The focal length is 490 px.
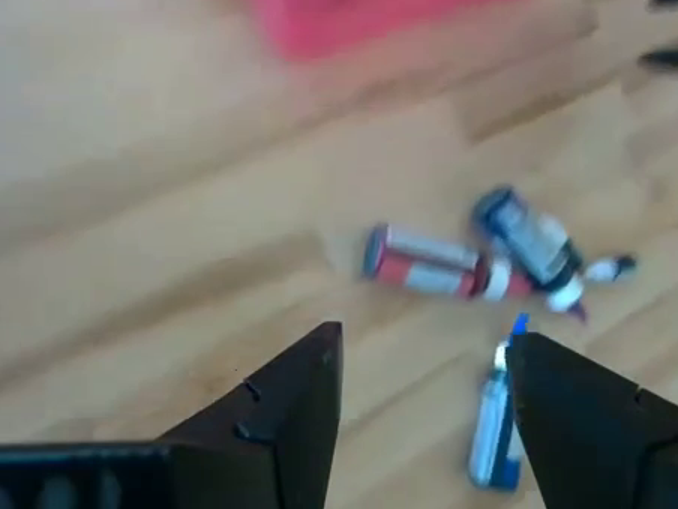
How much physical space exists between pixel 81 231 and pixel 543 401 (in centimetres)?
28.3

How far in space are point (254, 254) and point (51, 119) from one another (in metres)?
0.136

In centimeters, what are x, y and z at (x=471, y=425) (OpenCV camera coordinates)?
(9.8, 12.6, 34.6)

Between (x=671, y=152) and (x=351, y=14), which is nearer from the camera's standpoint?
(x=351, y=14)

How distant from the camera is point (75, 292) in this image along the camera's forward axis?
293 millimetres

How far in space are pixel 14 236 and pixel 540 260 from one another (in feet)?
1.060

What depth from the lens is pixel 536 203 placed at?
0.361 meters

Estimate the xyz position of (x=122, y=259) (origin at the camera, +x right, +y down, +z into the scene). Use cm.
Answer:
(-12.7, 0.3, 29.9)

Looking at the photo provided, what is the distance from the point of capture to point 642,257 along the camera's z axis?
0.383 meters

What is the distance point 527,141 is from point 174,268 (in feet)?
0.871

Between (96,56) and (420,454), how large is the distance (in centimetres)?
32.7

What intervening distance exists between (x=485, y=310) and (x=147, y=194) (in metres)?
0.240

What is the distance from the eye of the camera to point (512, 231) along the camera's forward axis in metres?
0.320

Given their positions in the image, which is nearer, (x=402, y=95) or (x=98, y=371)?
(x=98, y=371)

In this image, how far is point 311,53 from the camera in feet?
1.049

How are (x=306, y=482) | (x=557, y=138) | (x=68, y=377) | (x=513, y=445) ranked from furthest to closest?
(x=557, y=138) > (x=513, y=445) > (x=68, y=377) > (x=306, y=482)

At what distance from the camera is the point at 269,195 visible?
317 millimetres

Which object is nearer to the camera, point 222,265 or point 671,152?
point 222,265

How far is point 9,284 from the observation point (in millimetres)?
286

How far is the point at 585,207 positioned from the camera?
37.1cm

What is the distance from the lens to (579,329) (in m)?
0.370

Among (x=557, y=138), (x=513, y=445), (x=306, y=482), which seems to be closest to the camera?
(x=306, y=482)

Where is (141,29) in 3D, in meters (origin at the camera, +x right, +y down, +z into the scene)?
(-0.117, -0.134, 0.302)
